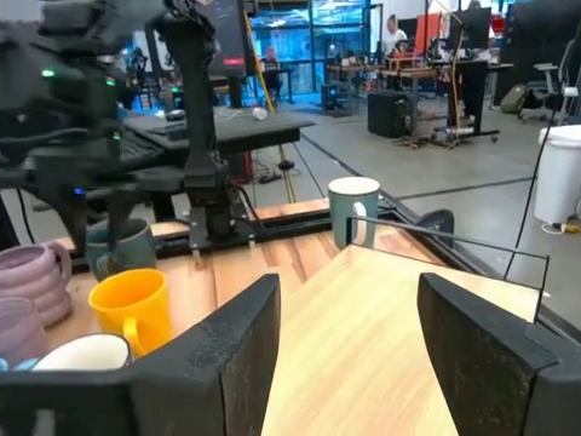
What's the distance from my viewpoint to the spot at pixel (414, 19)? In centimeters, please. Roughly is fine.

~507 centimeters

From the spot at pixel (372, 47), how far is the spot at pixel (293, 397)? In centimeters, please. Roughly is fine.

~593 centimeters

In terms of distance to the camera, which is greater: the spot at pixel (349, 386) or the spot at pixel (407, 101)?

the spot at pixel (407, 101)

